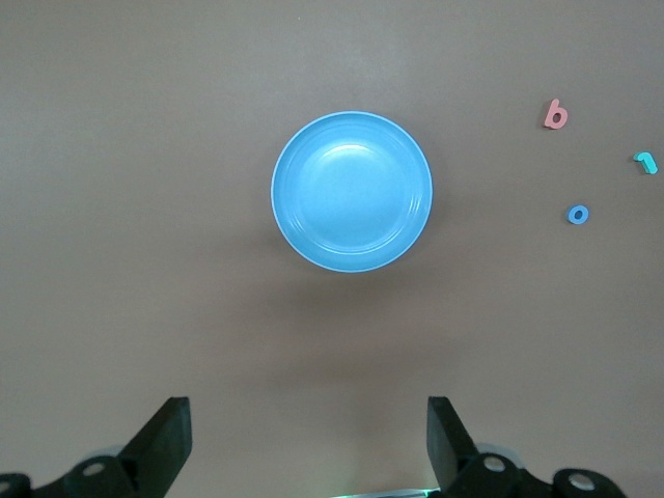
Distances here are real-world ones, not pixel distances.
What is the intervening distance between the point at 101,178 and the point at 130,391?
316 millimetres

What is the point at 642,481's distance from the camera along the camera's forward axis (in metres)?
0.634

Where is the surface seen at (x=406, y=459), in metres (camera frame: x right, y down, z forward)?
(0.111, 0.322, 0.627)

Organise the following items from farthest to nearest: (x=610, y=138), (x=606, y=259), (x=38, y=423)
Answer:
1. (x=38, y=423)
2. (x=606, y=259)
3. (x=610, y=138)

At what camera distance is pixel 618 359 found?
575 mm

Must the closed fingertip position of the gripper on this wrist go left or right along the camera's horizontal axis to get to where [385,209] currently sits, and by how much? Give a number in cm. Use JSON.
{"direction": "right", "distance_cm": 7.4}

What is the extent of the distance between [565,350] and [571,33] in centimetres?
41.2

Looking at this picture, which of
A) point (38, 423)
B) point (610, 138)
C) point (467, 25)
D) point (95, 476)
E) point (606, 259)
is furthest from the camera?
point (38, 423)

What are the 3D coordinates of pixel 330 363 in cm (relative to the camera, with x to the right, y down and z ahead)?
(-0.7, 15.9, 58.2)

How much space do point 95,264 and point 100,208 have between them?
0.260 ft

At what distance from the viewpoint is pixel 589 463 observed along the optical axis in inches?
24.62

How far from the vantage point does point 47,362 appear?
1.933 feet

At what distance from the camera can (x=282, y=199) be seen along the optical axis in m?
0.501

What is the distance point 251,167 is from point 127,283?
241mm

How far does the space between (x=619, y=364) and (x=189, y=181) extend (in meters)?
0.654

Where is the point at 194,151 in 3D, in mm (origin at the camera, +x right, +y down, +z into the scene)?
(-177, -127, 503)

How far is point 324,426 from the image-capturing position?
0.612 meters

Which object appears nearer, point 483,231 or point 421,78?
point 421,78

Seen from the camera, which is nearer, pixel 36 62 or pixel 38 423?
pixel 36 62

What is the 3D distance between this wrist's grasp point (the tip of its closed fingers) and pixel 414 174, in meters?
0.384

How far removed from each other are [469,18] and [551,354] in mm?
459

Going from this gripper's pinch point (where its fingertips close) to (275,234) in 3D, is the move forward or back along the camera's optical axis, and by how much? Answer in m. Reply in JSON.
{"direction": "forward", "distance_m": 0.367}

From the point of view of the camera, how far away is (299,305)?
1.832 feet

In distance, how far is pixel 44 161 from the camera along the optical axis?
50.8cm

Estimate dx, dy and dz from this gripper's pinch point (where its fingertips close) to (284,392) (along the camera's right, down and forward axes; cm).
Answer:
(-6.5, 14.5, 43.2)

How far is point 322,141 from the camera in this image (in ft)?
1.612

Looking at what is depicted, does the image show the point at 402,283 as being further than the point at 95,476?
Yes
